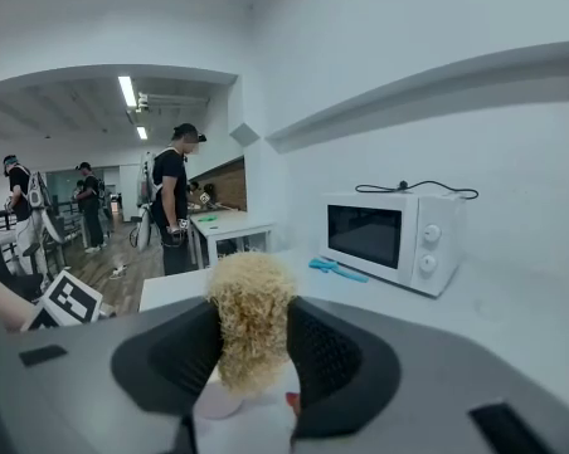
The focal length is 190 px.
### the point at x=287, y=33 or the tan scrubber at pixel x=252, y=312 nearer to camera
the tan scrubber at pixel x=252, y=312

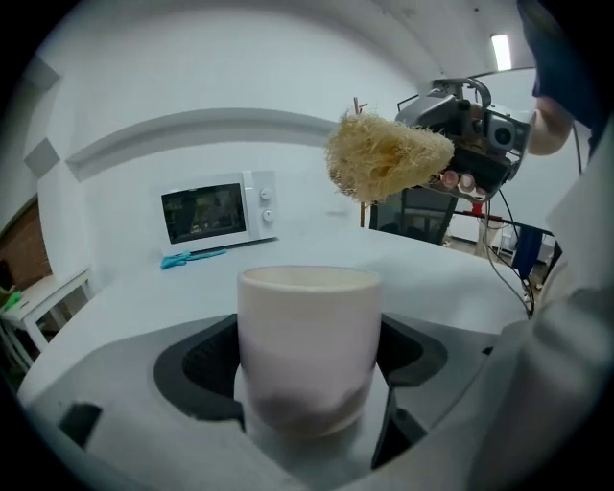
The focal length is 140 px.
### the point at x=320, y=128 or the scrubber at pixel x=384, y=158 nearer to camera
the scrubber at pixel x=384, y=158

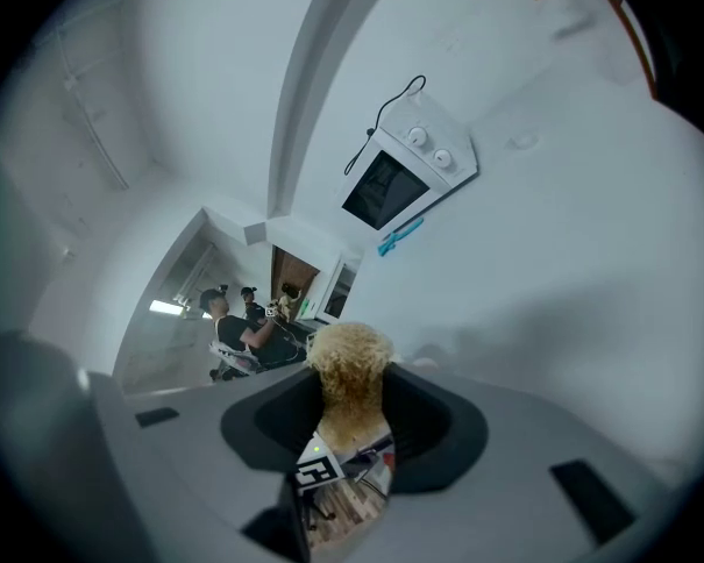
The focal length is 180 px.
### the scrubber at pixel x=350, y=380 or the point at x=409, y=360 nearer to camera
the scrubber at pixel x=350, y=380

